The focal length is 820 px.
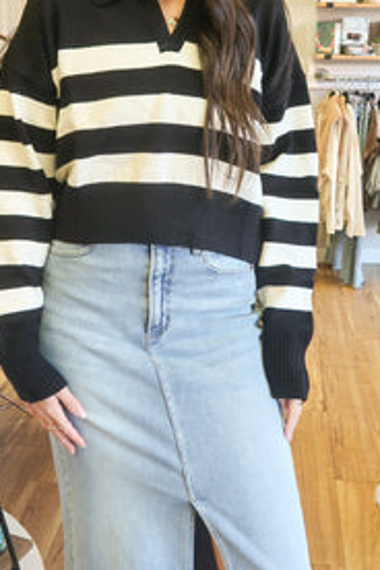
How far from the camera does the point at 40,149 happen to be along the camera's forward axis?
120cm

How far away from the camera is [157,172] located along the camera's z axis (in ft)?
3.76

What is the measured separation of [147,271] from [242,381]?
8.5 inches

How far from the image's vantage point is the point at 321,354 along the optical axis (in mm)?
3741

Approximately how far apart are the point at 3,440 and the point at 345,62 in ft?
9.80

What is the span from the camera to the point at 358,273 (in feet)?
15.1

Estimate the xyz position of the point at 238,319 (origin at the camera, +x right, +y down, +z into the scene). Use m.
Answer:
(0.07, 0.05, 1.23)

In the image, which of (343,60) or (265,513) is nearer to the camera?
(265,513)

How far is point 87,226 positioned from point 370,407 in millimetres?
2312

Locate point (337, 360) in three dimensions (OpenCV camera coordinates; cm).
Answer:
(64, 31, 368)

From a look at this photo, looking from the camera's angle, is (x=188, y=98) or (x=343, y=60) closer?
(x=188, y=98)

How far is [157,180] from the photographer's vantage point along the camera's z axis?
1.15 meters

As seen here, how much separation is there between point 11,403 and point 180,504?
2.05 metres

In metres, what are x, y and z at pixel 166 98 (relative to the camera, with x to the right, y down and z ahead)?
(-0.03, -0.27, 1.15)

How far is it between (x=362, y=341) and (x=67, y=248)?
2876mm

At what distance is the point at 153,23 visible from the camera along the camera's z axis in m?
1.17

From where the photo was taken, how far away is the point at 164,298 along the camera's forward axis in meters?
1.16

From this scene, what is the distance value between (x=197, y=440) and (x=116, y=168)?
0.40m

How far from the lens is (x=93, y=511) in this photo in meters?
1.25

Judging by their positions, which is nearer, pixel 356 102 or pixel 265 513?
pixel 265 513

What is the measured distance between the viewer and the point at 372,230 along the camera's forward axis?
4933 millimetres
